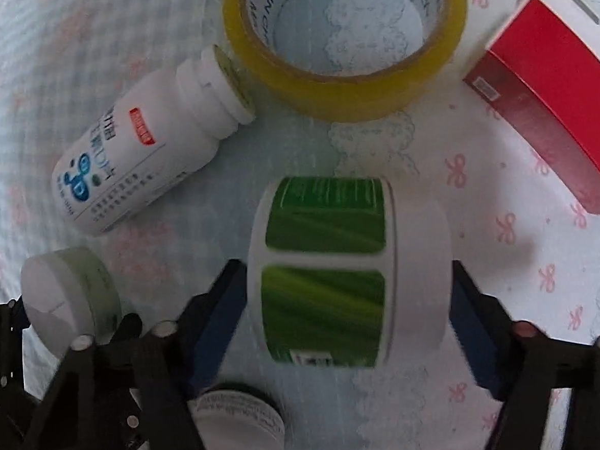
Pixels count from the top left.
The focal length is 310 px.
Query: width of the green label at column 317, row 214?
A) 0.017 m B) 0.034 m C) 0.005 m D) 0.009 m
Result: B
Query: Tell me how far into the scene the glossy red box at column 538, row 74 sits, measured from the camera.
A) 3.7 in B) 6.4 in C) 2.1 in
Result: A
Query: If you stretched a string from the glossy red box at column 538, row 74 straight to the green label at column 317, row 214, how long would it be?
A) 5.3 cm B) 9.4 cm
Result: B
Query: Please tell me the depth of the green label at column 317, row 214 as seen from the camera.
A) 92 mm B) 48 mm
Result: A
